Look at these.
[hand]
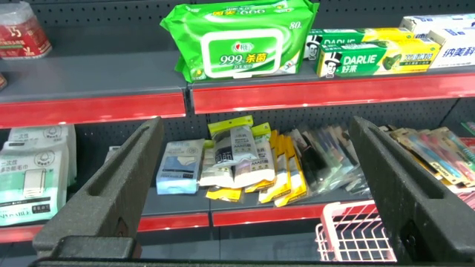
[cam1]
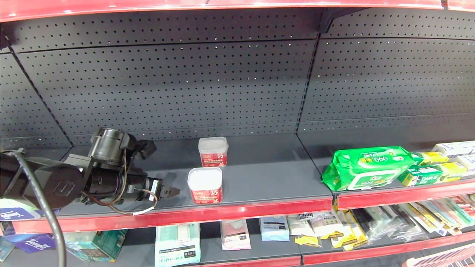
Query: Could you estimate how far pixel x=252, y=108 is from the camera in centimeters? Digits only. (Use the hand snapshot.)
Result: 38.1
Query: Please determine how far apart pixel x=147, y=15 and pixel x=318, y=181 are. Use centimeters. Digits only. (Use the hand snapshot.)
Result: 60.2
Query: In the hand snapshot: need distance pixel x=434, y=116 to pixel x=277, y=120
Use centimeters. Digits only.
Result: 57.0
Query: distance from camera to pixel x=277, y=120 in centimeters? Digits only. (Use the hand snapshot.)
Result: 80.3
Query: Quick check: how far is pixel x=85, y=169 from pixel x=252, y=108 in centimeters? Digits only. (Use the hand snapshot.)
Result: 64.4
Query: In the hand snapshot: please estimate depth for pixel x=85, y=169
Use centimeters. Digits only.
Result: 75.9
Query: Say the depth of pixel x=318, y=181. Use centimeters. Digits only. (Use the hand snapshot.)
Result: 66.6
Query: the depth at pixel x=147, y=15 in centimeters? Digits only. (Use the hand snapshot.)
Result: 56.3
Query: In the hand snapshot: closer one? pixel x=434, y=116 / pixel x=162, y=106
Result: pixel x=162, y=106
